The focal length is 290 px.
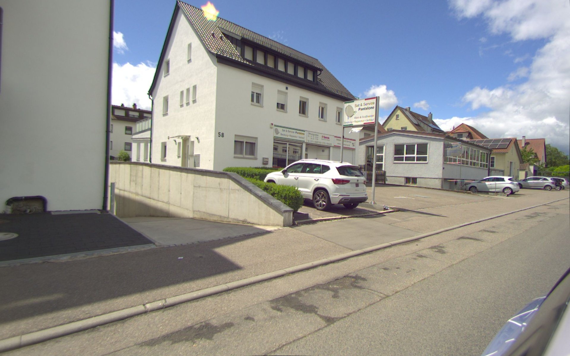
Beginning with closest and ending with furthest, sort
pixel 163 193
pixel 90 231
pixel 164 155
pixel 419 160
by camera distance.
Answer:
pixel 90 231 → pixel 163 193 → pixel 164 155 → pixel 419 160

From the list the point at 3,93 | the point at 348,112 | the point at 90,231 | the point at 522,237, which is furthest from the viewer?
the point at 348,112

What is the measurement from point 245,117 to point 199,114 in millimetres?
2958

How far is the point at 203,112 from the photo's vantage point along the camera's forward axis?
17892 mm

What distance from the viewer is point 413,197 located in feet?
50.9

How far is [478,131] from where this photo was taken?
58887 mm

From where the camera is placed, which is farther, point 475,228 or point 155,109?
point 155,109

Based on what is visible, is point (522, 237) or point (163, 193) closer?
point (522, 237)

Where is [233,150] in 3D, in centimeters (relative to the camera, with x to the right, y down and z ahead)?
(-287, -138, 1760)

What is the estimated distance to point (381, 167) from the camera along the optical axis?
2991 cm

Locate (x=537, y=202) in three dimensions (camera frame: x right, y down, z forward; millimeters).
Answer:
(14774, 1563, 16980)

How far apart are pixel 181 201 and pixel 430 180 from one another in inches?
880

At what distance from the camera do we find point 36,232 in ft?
19.4

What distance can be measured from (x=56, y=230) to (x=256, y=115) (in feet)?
44.9

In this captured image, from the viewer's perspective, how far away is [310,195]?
1005 cm

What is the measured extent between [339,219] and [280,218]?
186 centimetres

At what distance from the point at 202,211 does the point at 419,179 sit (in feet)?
73.5

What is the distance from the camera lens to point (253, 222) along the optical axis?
8.39 m

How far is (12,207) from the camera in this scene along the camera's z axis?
7884mm

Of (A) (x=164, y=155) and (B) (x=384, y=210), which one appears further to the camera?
(A) (x=164, y=155)

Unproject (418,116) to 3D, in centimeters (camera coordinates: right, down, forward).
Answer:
(2384, -970, 5116)

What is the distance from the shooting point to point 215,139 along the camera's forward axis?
16835 millimetres

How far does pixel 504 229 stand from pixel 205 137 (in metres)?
14.8
